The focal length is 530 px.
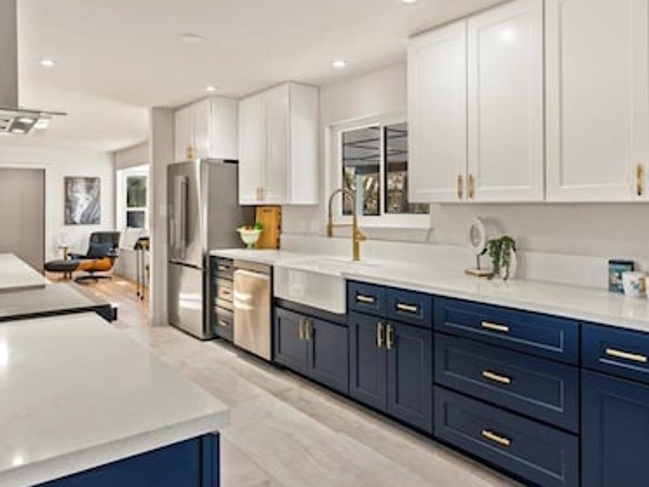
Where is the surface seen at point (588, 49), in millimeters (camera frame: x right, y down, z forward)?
(1195, -880, 2370)

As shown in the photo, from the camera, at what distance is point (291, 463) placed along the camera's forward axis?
2.73 metres

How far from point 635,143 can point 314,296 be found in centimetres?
212

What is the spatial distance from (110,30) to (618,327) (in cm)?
309

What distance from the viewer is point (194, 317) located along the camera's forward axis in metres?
5.25

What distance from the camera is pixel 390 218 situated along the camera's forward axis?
13.2 feet

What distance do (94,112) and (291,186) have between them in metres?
2.86

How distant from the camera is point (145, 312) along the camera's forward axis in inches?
256

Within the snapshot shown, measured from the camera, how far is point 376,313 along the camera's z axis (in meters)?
3.15

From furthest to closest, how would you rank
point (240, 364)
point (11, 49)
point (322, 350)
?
point (240, 364), point (322, 350), point (11, 49)

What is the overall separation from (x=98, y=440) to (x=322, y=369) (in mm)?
2717

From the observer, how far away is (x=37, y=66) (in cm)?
393

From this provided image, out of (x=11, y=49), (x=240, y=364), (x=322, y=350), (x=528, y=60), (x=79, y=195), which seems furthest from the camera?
(x=79, y=195)

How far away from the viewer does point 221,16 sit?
2.91 m

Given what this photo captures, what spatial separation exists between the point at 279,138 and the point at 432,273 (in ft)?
6.60

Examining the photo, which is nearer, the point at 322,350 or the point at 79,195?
the point at 322,350

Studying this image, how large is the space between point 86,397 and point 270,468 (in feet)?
5.50

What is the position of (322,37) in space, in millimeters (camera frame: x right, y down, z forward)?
(-12, -1298, 3266)

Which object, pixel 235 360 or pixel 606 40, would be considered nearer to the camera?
pixel 606 40

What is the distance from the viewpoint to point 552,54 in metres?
2.50

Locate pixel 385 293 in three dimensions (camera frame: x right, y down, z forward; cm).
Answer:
(35, 28, 308)

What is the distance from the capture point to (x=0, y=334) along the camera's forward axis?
1.79m

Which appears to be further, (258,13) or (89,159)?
(89,159)
